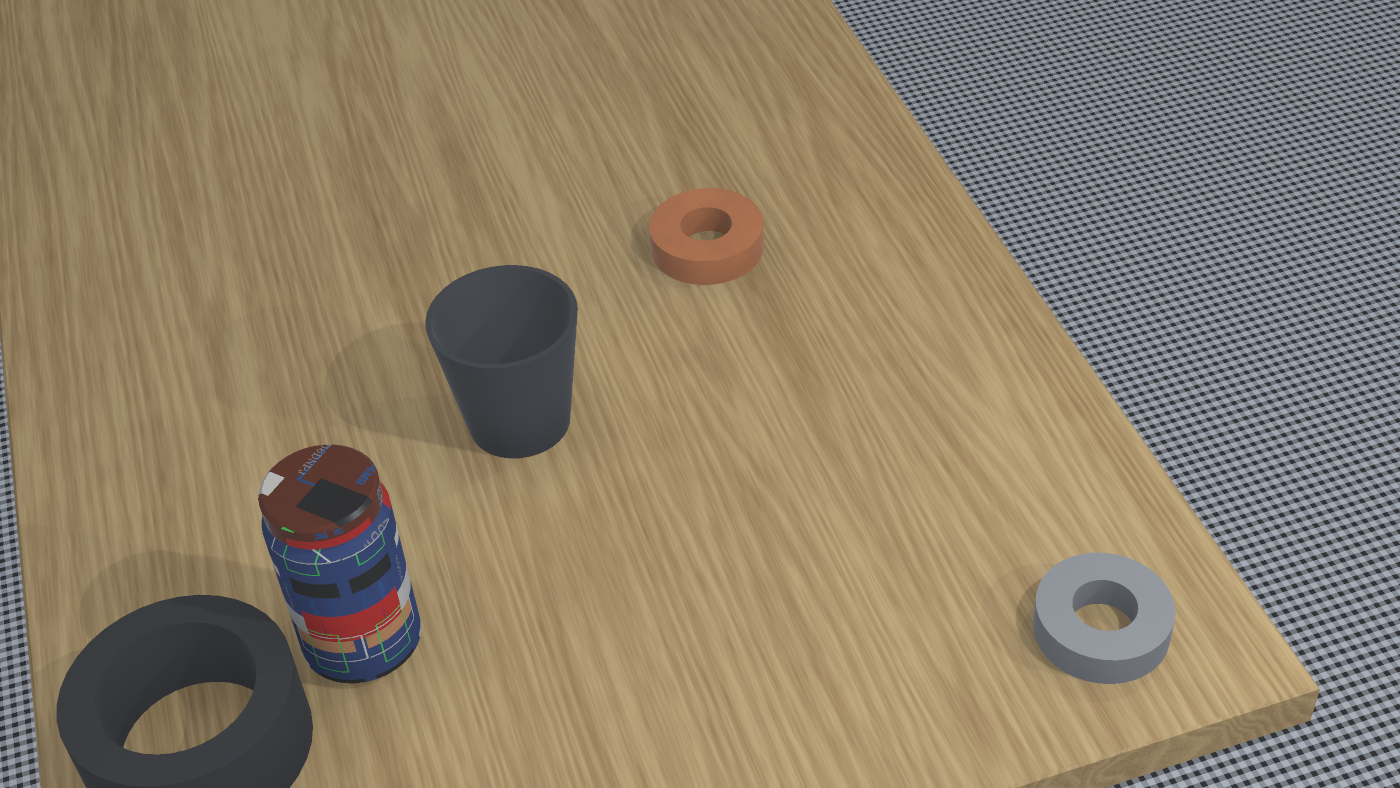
Seen from the camera, the jar at (340, 563) lies at a depth of 86 cm.
Seen from the camera, the spot at pixel (722, 243) lies at a depth of 113 cm.
Seen from the camera, the cup at (503, 333) lies at a depth of 105 cm.
Seen from the camera, the spot at pixel (163, 653) lies at a depth of 91 cm.
Seen from the camera, the spot at pixel (339, 644) lies at a depth of 90 cm.
